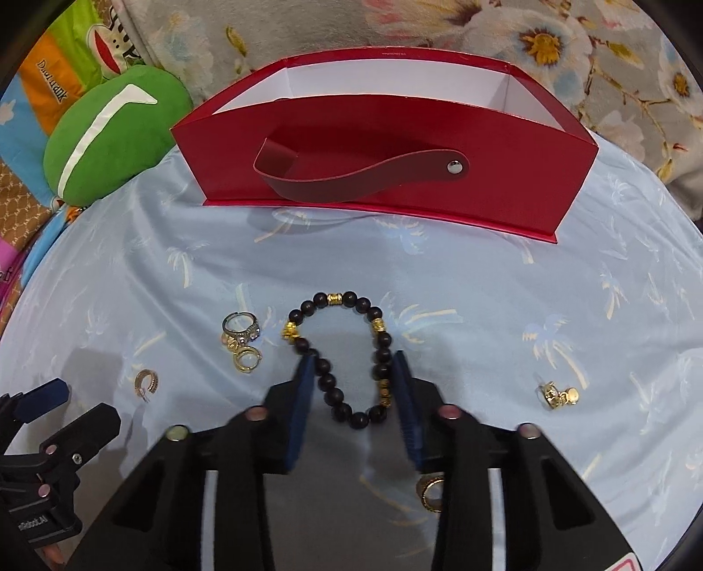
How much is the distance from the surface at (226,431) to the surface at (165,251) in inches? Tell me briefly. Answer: approx 7.6 in
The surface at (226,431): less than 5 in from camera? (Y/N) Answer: Y.
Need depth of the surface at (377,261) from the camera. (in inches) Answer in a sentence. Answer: The camera is 6.6 in from the surface at (377,261).
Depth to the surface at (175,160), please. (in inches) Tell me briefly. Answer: About 12.2 in from the camera.
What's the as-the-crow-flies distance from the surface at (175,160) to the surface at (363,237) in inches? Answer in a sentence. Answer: My estimate is 13.6 in.
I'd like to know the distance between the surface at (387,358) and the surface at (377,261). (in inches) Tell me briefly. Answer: Around 2.6 in.
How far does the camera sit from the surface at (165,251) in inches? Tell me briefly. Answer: Maybe 7.6 in.
